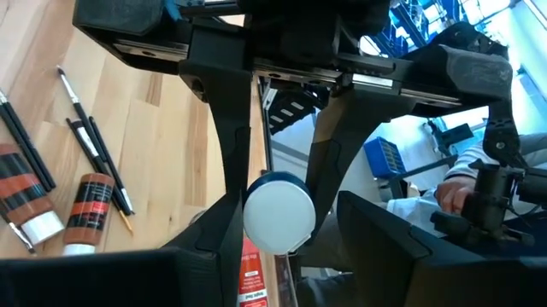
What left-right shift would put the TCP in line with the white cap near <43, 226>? 9.1 inches left
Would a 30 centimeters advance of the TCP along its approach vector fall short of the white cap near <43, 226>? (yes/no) No
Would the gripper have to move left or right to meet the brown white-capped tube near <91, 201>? Left
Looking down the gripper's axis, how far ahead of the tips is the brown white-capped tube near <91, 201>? Approx. 6.4 inches
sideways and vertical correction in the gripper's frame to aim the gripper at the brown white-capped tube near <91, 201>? 8.2 inches left, 3.6 inches down
